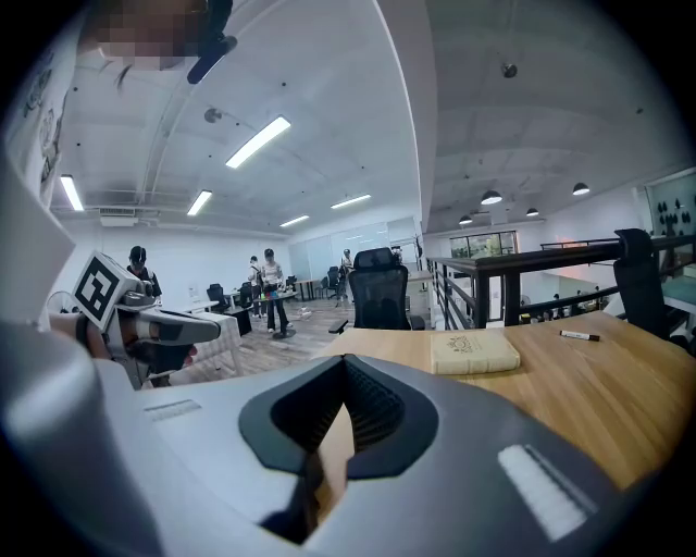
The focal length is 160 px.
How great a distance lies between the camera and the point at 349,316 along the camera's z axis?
375.1 centimetres

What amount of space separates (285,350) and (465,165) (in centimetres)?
594.0

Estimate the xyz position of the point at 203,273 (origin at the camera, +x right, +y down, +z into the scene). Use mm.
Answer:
(-4329, -82, 4084)

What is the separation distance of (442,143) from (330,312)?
4887 mm

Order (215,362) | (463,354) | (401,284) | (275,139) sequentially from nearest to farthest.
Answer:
(463,354) → (401,284) → (215,362) → (275,139)

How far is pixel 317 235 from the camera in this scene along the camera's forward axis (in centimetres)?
639.6

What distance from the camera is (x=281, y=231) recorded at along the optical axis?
651.5 cm

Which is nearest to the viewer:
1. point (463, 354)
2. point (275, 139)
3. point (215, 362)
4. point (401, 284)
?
point (463, 354)

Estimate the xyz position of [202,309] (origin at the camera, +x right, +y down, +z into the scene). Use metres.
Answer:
(-3.073, 0.711, 2.829)

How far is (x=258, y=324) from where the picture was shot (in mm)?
3669

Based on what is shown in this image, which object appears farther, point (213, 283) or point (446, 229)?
point (446, 229)

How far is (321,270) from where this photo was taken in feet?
20.830

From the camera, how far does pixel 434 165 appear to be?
5.570 ft

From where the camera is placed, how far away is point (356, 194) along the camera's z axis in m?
5.370

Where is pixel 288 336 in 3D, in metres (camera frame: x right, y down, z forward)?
(-1.047, 1.095, 2.797)

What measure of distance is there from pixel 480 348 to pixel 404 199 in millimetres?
5816

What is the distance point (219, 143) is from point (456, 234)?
26.478 ft

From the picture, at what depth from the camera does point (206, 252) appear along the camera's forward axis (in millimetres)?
4190

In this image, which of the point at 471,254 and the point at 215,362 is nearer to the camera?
the point at 215,362

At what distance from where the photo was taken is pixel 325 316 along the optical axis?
401.0 cm

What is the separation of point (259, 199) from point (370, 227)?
3924 mm

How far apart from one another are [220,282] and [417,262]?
6453 mm

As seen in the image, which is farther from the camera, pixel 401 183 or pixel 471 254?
pixel 471 254
